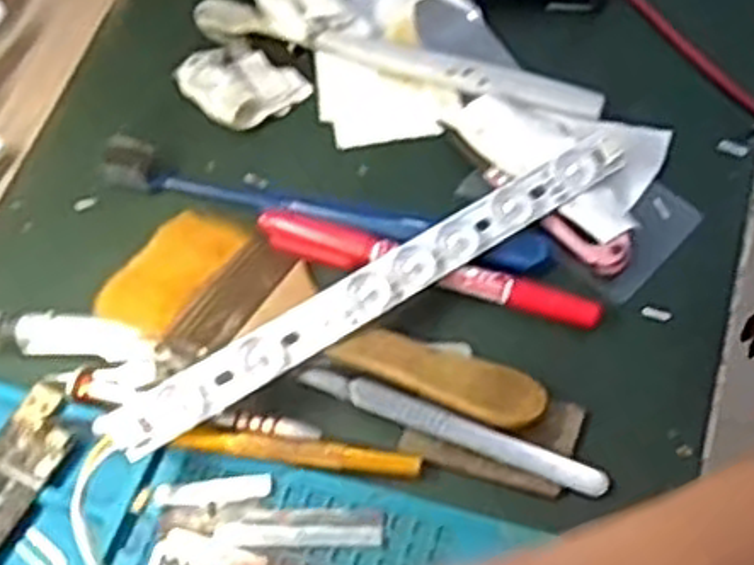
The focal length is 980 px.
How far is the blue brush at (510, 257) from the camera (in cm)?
39.5
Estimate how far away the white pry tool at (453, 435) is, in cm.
35.0
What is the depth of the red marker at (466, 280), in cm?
38.1
